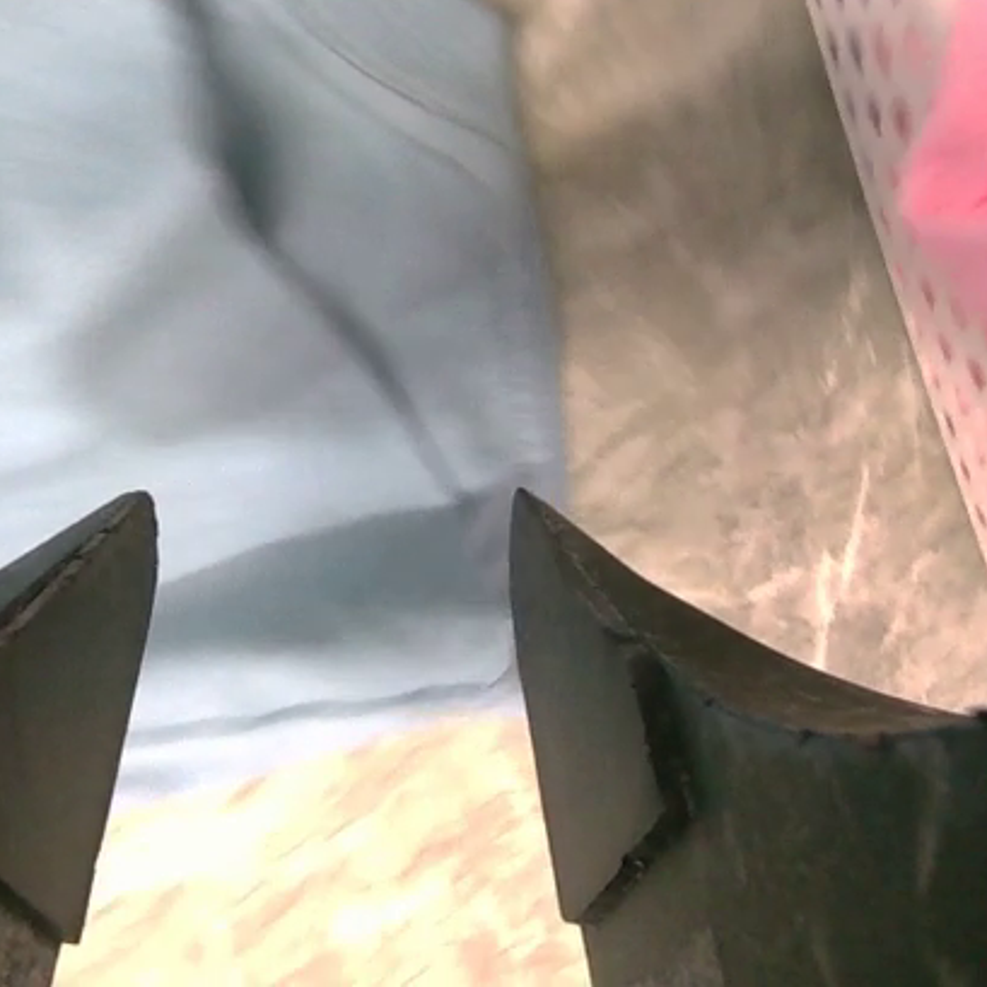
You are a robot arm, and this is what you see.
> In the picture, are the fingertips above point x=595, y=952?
yes
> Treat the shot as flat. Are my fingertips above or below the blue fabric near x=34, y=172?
below
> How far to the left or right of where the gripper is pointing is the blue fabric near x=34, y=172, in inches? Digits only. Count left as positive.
2.3
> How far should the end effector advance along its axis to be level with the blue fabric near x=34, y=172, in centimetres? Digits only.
7.1
